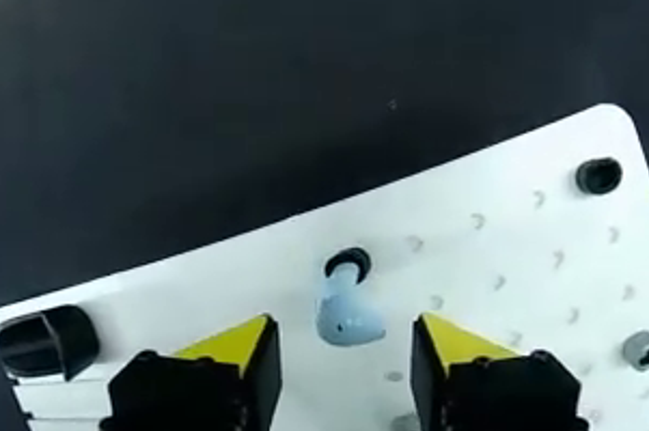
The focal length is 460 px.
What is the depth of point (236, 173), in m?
0.156
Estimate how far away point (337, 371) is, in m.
0.138
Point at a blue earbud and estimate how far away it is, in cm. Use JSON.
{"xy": [346, 309], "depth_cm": 10.9}
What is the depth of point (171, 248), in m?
0.158
